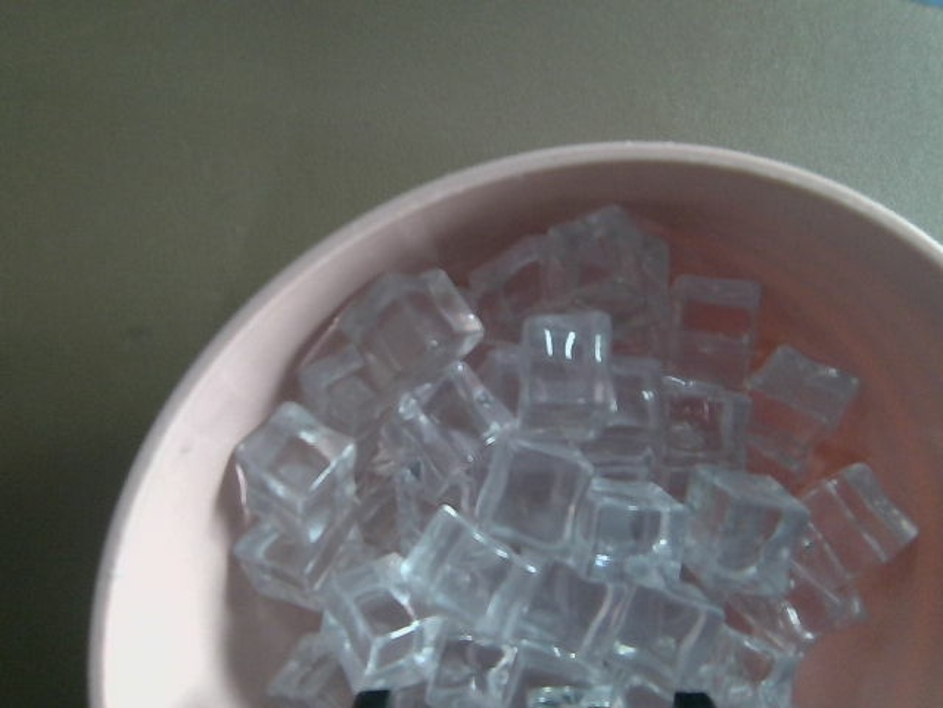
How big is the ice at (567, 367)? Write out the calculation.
True span ≈ 3.0 cm
Endpoints: (567, 314), (567, 437)
Span in the image = 437 - 314 = 123 px
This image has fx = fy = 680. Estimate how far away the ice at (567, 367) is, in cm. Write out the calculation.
Distance from the camera = focal length · true span / span in the image = 680 · 3.0 / 123 = 16.6 cm
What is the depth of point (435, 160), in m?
0.219
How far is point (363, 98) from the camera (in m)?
0.216
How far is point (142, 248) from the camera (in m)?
0.214
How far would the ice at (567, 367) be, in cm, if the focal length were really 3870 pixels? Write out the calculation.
Distance from the camera = focal length · true span / span in the image = 3870 · 3.0 / 123 = 94.4 cm
